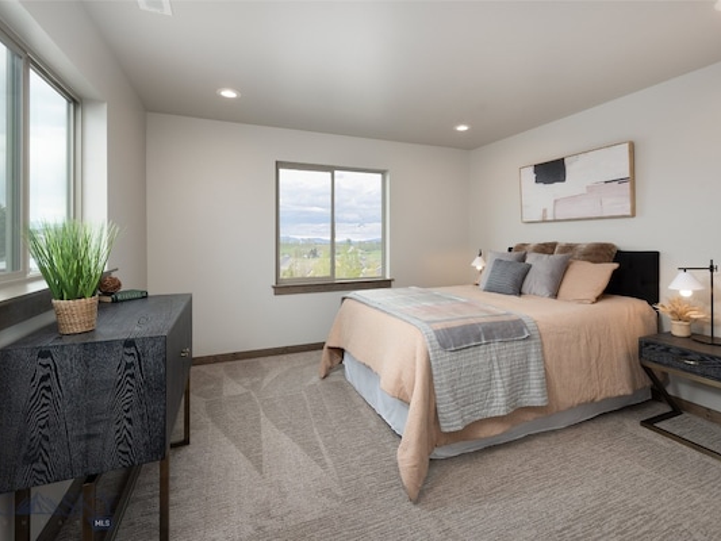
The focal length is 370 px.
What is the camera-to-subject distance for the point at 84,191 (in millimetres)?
2457

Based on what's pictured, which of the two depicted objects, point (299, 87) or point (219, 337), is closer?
point (299, 87)

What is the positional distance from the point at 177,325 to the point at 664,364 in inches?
115

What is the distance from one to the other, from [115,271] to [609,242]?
394 cm

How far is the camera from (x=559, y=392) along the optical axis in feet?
7.48

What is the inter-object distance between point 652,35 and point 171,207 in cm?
410

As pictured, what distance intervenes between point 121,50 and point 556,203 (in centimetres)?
381

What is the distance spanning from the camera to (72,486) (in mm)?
1930

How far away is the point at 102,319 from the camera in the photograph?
169 cm

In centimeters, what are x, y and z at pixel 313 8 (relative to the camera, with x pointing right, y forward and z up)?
(-25, 205, 143)

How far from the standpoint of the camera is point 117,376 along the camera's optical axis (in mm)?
1353

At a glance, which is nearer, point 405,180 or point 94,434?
point 94,434

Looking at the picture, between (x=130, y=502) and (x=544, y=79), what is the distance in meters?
3.73

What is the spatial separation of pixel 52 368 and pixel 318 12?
2068mm

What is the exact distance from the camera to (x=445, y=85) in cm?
295

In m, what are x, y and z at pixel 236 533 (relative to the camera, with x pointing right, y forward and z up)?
(-0.53, 1.65, -1.14)

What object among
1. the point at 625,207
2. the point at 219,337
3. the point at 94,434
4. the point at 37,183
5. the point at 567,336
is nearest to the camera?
the point at 94,434

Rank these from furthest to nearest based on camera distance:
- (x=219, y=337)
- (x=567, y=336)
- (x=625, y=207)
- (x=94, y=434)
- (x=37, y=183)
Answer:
(x=219, y=337) > (x=625, y=207) > (x=567, y=336) > (x=37, y=183) > (x=94, y=434)

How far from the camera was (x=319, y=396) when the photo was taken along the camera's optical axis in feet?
10.1

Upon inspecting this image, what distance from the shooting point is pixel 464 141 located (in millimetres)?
4566

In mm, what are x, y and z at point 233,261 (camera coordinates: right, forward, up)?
(-1331, 4060, 94)

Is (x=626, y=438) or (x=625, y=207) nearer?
(x=626, y=438)

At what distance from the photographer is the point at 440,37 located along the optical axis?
2252 millimetres
